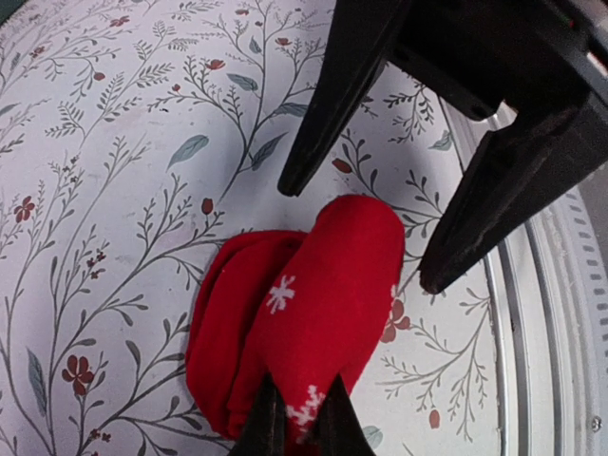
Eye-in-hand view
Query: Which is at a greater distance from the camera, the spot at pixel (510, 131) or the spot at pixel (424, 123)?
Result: Looks like the spot at pixel (424, 123).
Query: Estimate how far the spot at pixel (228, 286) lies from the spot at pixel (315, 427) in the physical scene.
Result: They're about 5.9cm apart.
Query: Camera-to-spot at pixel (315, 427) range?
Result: The depth is 7.0cm.
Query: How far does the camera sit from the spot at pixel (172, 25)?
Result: Depth: 20.6cm.
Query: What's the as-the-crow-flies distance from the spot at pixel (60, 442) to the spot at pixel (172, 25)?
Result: The distance is about 27.0cm.
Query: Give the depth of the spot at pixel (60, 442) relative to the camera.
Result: Close to 8.3cm.
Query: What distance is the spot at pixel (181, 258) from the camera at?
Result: Roughly 12.8cm from the viewpoint.
